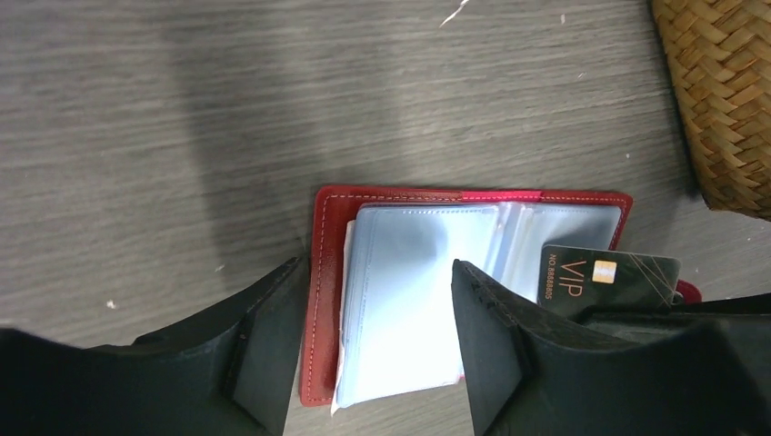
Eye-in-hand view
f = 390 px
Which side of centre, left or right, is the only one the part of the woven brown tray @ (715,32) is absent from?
Left
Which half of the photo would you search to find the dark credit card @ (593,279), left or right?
Right
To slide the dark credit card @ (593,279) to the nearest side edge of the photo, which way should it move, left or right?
Right
